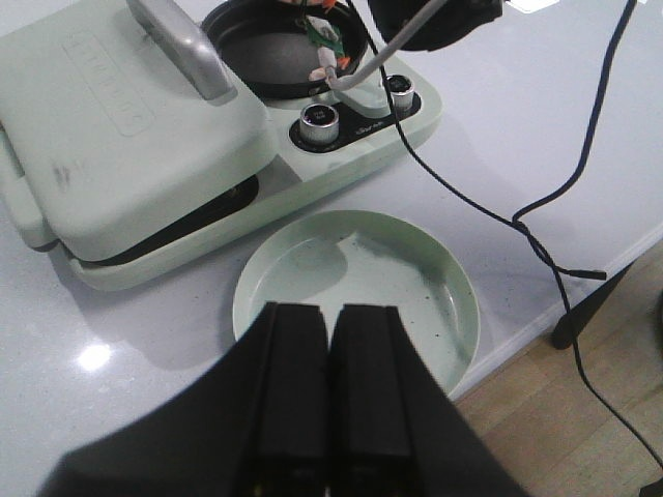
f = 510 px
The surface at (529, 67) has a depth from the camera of 61 cm.
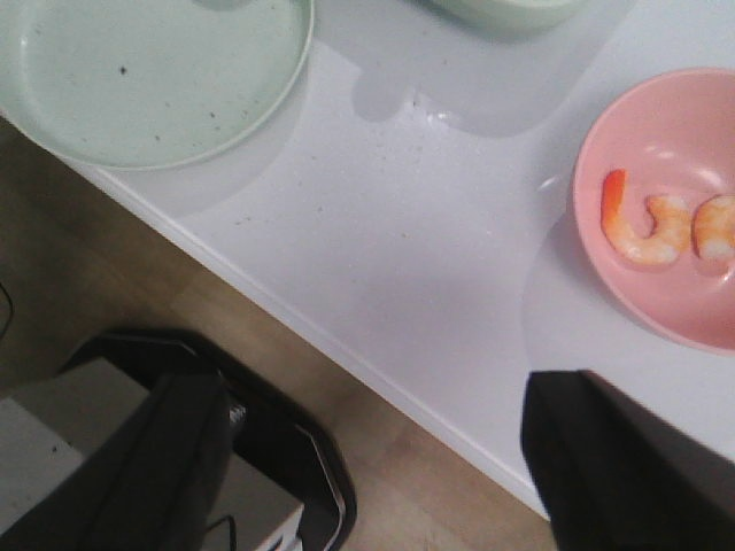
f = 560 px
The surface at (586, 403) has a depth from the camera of 10 cm.
